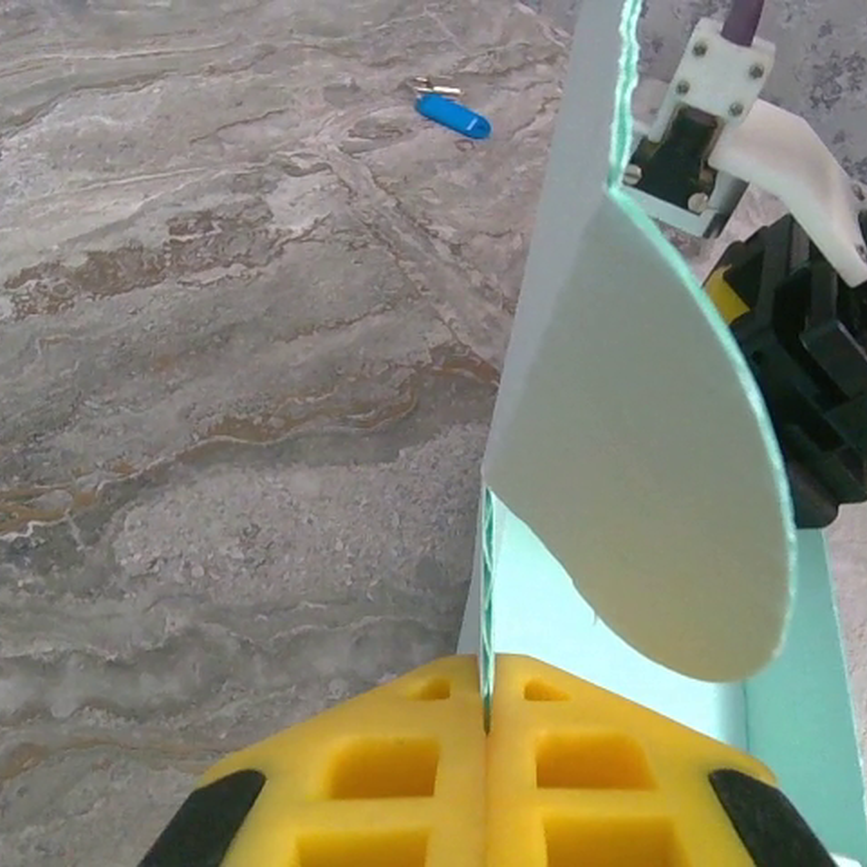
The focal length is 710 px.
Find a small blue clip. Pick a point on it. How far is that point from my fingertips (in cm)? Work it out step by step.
Where the fingertips would meet: at (483, 701), depth ~ 9.3 cm
Small blue clip: at (454, 116), depth ~ 42.8 cm
Forward = object depth - fingertip depth = 42.8 - 9.3 = 33.5 cm
Right of the fingertips ~ -1.3 cm
Down from the fingertips ~ -22.8 cm
Distance = sqrt(forward**2 + right**2 + down**2) = sqrt(33.5**2 + (-1.3)**2 + (-22.8)**2) = 40.5 cm
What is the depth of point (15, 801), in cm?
17.6
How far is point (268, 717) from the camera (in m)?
0.204
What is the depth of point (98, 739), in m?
0.189
